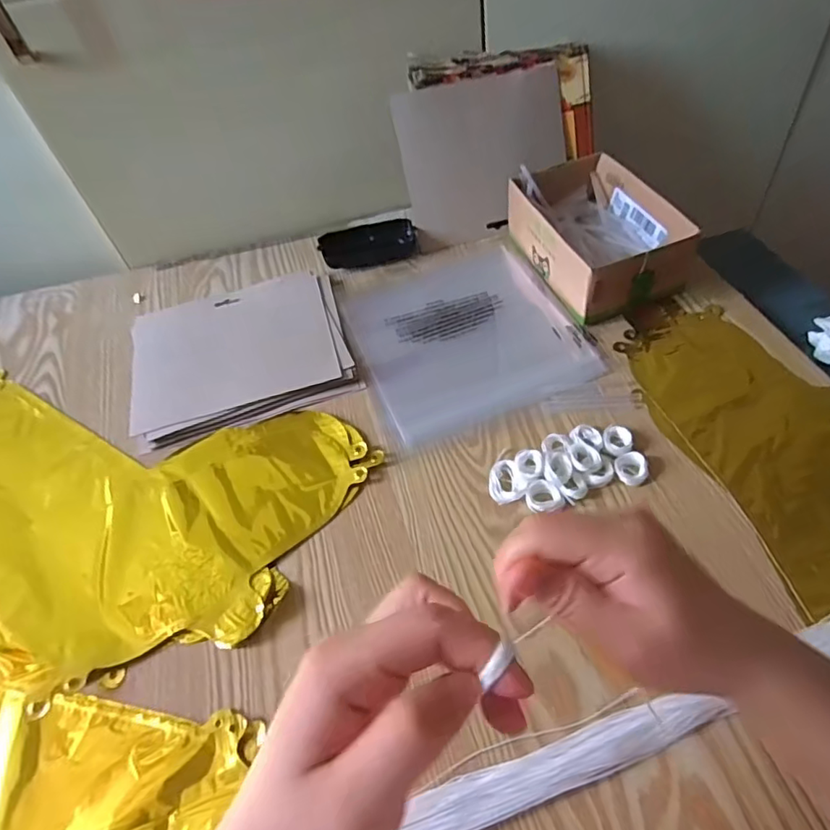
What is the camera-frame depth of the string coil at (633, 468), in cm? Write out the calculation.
Edge pixels: (613, 466), (648, 466)
True size across the view: about 2.8 cm
Size in the image = 648 - 613 = 35 px
Focal length: about 560 px
Depth = focal length * true size / size in the image = 560 * 2.8 / 35 = 44.8 cm
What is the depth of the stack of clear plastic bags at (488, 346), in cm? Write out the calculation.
Edge pixels: (371, 387), (563, 309)
True size across the view: about 21.1 cm
Size in the image = sqrt((563 - 371)^2 + (387 - 309)^2) = 207 px
Depth = focal length * true size / size in the image = 560 * 21.1 / 207 = 57.1 cm
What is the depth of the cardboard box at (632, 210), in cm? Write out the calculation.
Edge pixels: (552, 166), (659, 298)
True size across the view: about 18.1 cm
Size in the image = sqrt((659 - 552)^2 + (298 - 166)^2) = 170 px
Depth = focal length * true size / size in the image = 560 * 18.1 / 170 = 59.6 cm
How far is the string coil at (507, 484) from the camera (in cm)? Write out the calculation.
Edge pixels: (505, 459), (505, 504)
True size across the view: about 3.7 cm
Size in the image = 504 - 459 = 45 px
Depth = focal length * true size / size in the image = 560 * 3.7 / 45 = 46.0 cm
